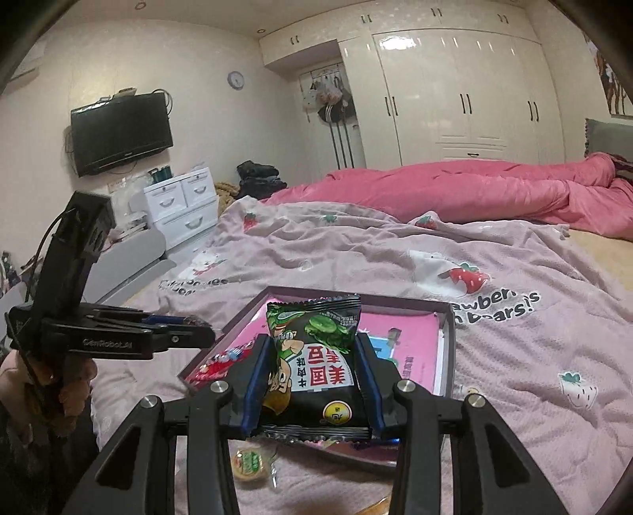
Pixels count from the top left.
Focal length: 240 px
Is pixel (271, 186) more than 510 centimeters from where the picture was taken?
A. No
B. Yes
A. No
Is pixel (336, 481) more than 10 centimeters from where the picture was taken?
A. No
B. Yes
B. Yes
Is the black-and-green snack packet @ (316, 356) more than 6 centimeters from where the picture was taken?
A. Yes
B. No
A. Yes
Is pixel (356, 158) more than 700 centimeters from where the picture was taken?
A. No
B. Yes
A. No
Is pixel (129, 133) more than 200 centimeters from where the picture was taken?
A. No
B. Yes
A. No
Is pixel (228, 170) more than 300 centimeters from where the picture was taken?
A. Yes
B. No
B. No
